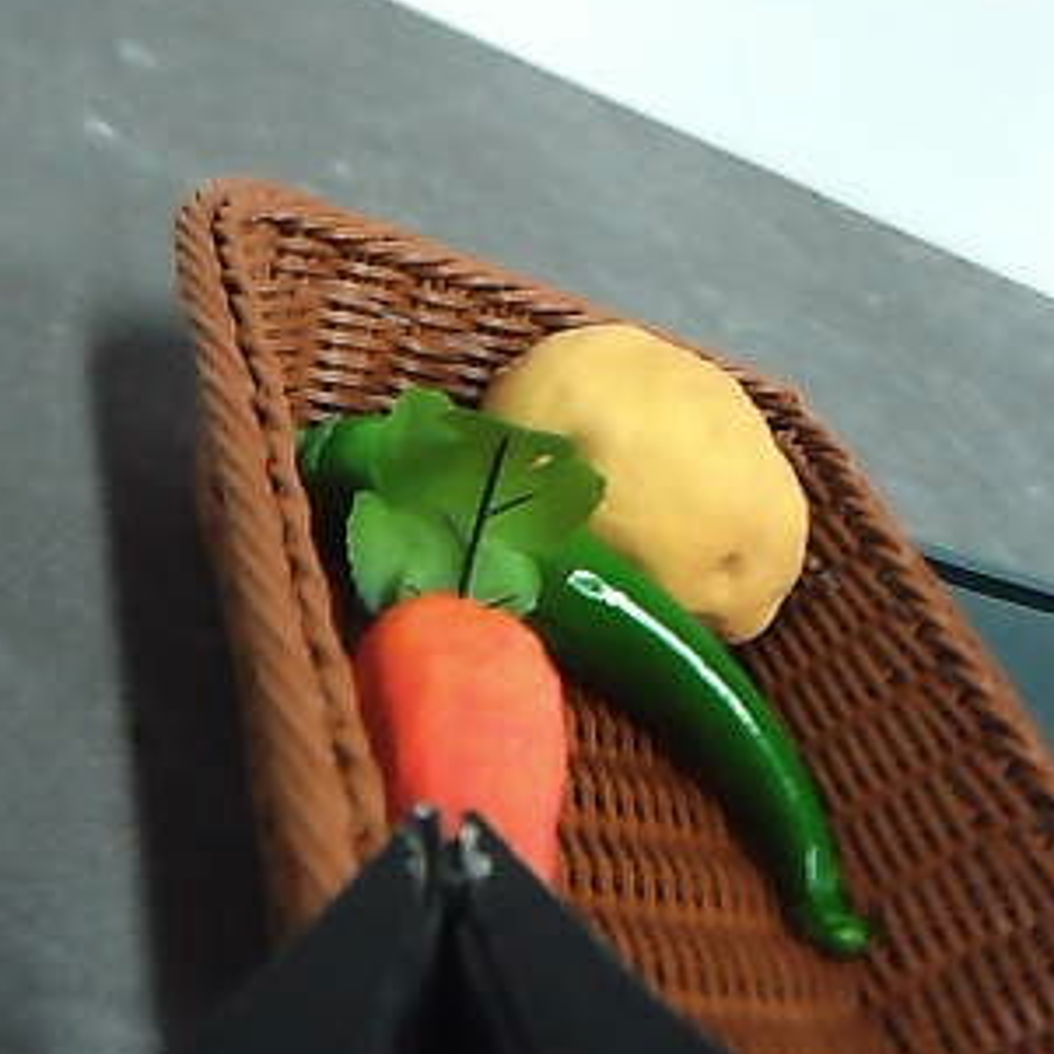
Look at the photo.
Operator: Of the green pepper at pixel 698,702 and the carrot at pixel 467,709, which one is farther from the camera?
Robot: the green pepper
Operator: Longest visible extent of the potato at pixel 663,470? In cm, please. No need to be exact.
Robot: 9 cm
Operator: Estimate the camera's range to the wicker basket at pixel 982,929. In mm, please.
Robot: 336 mm
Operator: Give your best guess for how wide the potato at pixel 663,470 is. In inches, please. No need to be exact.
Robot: 2 in
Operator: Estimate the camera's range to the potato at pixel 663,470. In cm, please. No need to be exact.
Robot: 37 cm
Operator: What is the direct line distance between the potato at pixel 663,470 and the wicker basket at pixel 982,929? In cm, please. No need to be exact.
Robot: 12 cm
